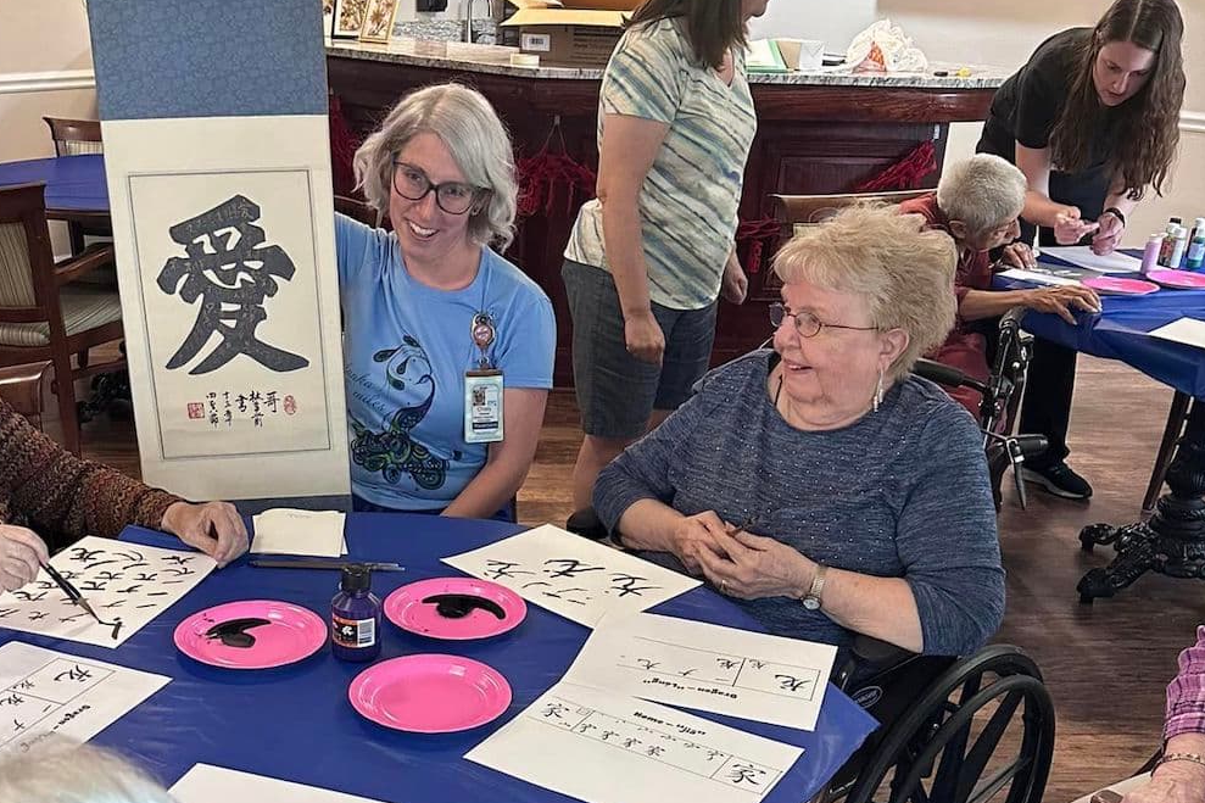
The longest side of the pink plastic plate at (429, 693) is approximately 15 cm.
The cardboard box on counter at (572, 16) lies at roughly 347 cm from the camera.
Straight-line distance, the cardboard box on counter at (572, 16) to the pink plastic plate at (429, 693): 227 cm.
